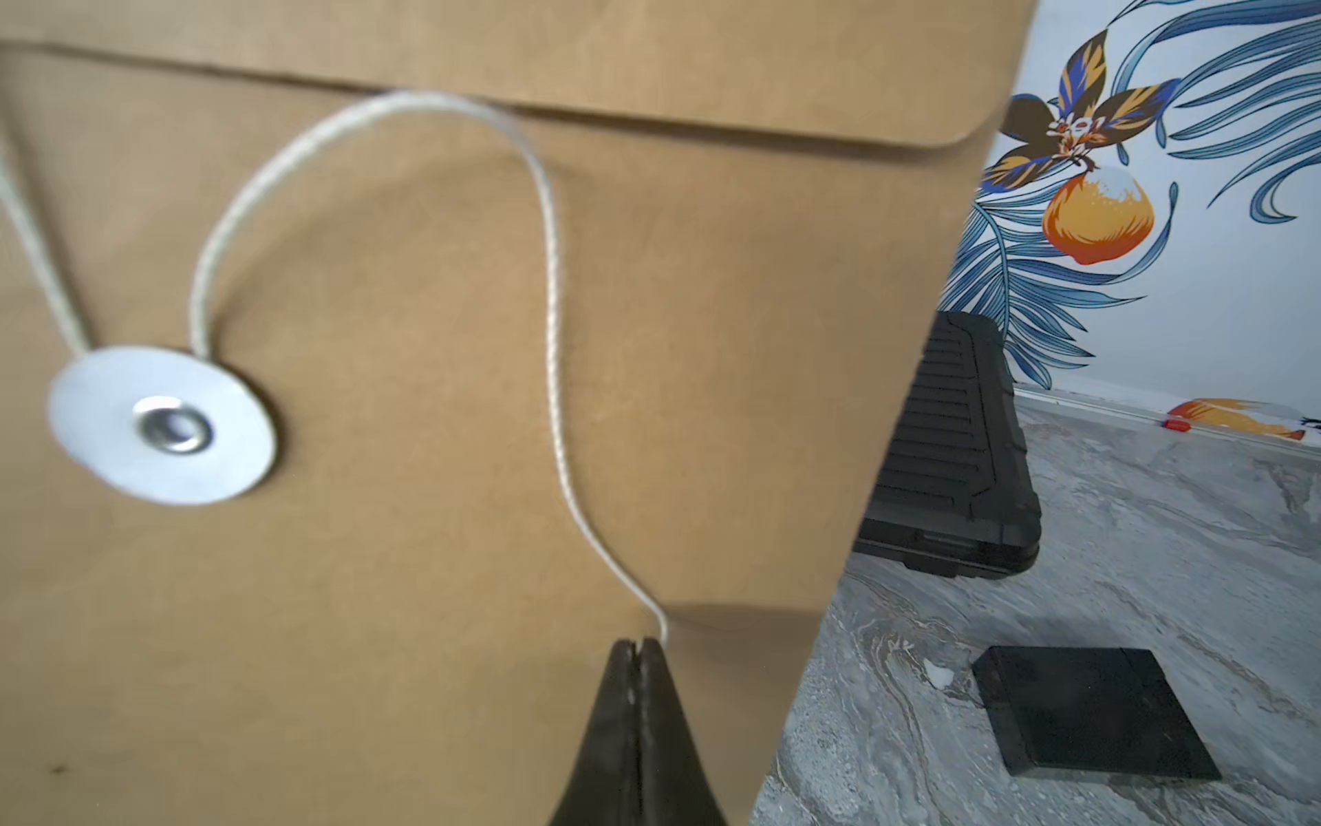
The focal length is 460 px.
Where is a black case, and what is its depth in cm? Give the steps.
Position in the image: (959, 456)
Edge pixels: (936, 574), (1009, 372)
Size in pixels = √((1009 − 936)² + (574 − 372)²) = 215 px
True size ≈ 20.8 cm
Distance = focal length × true size ÷ size in pixels = 460 × 20.8 ÷ 215 = 44.5 cm
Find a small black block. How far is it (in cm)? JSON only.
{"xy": [1095, 708], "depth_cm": 31.8}
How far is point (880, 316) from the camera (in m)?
0.065
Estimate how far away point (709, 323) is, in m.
0.068
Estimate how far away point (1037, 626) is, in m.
0.393
